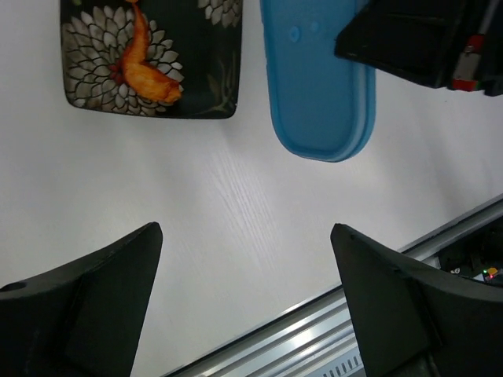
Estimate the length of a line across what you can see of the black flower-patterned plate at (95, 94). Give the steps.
Actual span: about 19.4 cm
Edges: (61, 59), (240, 59)
Span in pixels = 240 - 61 = 179 px
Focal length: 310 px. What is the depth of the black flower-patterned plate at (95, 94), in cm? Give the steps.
Distance = focal length * actual span / span in pixels = 310 * 19.4 / 179 = 33.6 cm
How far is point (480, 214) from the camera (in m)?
0.513
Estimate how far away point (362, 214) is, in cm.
45.8
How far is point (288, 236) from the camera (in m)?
0.433
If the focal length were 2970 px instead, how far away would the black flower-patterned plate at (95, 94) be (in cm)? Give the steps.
Distance = focal length * actual span / span in pixels = 2970 * 19.4 / 179 = 321.9 cm
